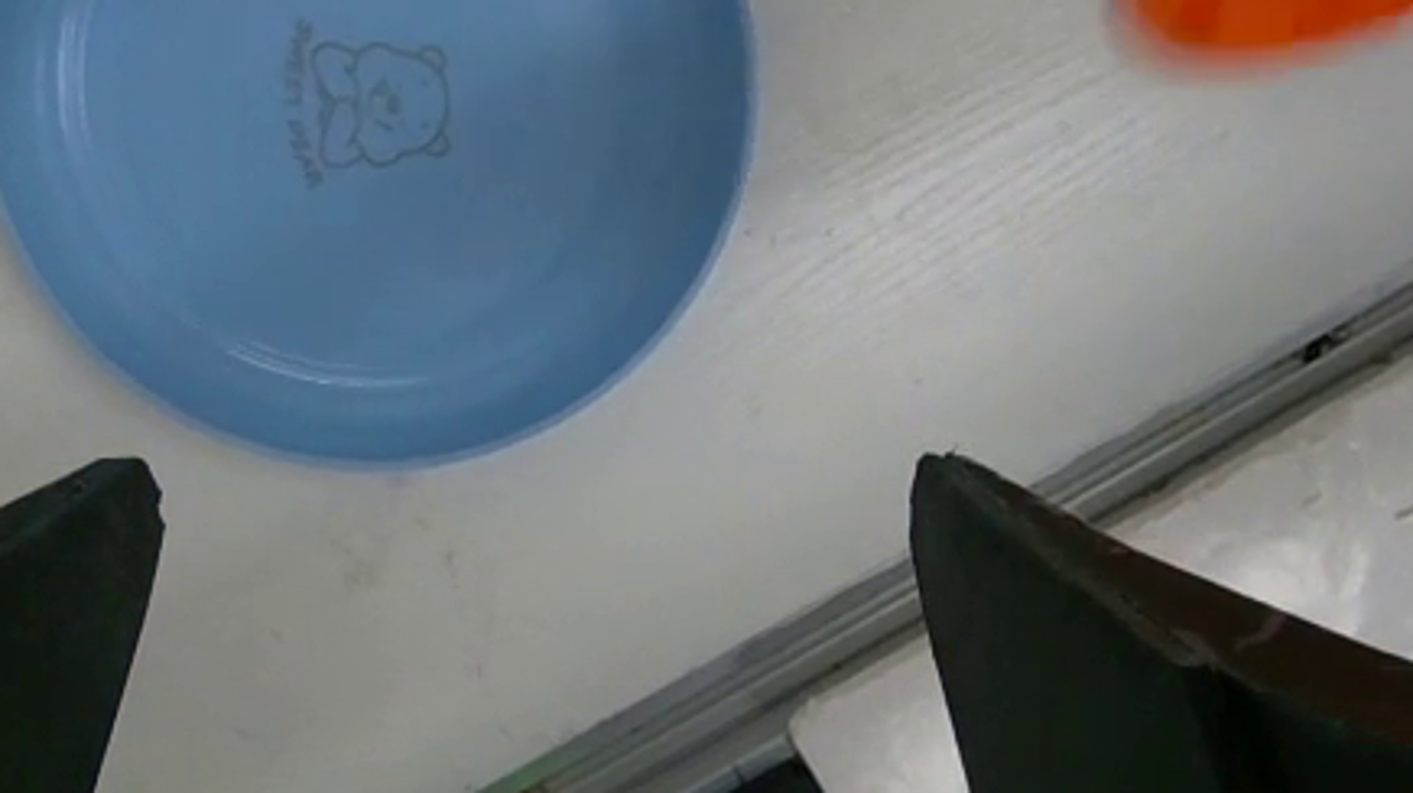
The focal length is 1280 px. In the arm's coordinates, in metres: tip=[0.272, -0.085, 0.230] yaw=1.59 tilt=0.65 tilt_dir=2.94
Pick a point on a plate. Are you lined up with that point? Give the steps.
Plate: pixel (365, 37)
Going straight down, the gripper lands at: (426, 210)
Offset right in the picture ≈ -0.015 m
Offset up in the picture ≈ 0.047 m
Picture right, in the arm's axes = (cos(yaw), sin(yaw)) = (cos(1.59), sin(1.59)) = (-0.019, 1.000)
Picture up, in the arm's axes = (-sin(yaw), cos(yaw)) = (-1.000, -0.019)
Move = offset right * picture right + offset up * picture up = -0.015 * (-0.019, 1.000) + 0.047 * (-1.000, -0.019) = (-0.047, -0.016) m
Goal = tip + move = (0.272, -0.085) + (-0.047, -0.016) = (0.225, -0.101) m
Distance to move = sqrt((-0.047)^2 + (-0.016)^2) = 0.050 m
Lined up (within 0.02 m)? 0.050 >= 0.02, so no
